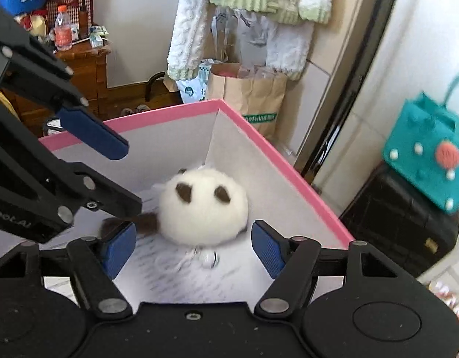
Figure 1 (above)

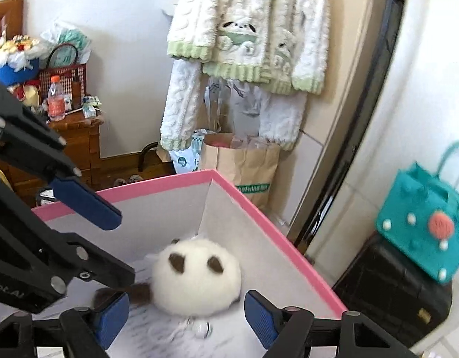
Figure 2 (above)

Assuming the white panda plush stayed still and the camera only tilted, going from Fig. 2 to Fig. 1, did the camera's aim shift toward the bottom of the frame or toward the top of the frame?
toward the bottom of the frame
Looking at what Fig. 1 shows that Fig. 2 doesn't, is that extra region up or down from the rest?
down
